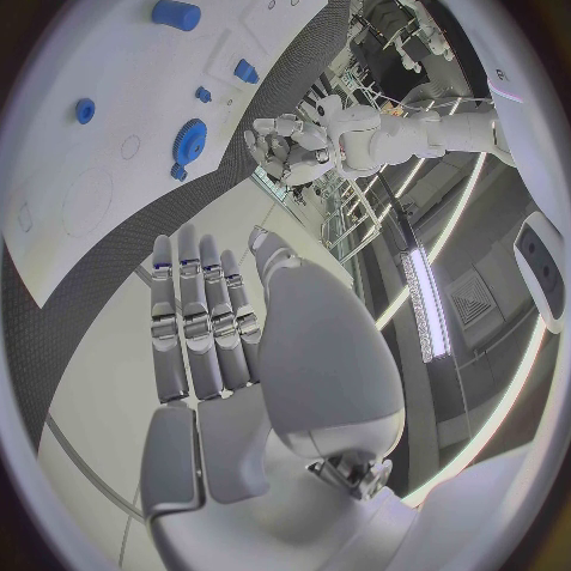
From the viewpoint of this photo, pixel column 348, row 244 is 2.83 m away.
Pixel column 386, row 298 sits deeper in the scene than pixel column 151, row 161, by 2.03 m.
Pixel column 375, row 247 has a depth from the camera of 2.61 m.
